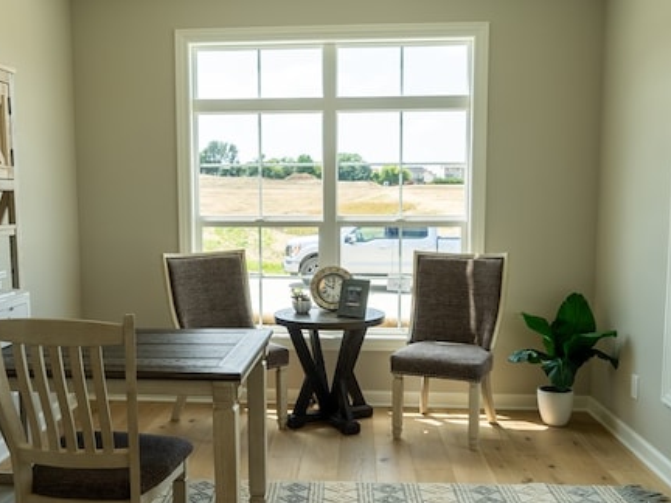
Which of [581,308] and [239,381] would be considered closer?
[239,381]

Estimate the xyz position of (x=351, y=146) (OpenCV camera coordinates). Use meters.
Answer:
(0.10, -0.67, 4.54)

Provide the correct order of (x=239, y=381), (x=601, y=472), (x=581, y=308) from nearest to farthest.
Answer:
1. (x=239, y=381)
2. (x=601, y=472)
3. (x=581, y=308)

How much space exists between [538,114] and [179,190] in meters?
2.29

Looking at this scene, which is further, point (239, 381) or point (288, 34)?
point (288, 34)

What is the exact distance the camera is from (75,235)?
449cm

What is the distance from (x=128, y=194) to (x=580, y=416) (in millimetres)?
3180

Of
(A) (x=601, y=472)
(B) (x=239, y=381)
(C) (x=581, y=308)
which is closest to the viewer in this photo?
(B) (x=239, y=381)

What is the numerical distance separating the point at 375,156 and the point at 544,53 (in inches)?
46.6

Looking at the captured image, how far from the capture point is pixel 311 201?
15.0 ft

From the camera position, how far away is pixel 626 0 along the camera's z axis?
4.01m

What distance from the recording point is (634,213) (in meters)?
3.83

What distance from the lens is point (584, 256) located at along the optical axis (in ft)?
14.6

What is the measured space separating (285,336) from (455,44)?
2140 millimetres

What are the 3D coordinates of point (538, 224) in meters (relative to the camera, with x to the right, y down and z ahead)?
(1.26, -0.17, 4.45)

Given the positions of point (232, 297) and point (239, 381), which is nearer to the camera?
point (239, 381)

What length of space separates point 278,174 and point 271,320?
965 mm

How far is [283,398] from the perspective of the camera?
4.02 metres

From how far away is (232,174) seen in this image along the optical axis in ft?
15.1

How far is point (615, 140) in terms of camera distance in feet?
13.6

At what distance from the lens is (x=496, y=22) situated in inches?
172

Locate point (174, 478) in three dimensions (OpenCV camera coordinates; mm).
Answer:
(-551, 780, 2353)

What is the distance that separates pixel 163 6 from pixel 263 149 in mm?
1080
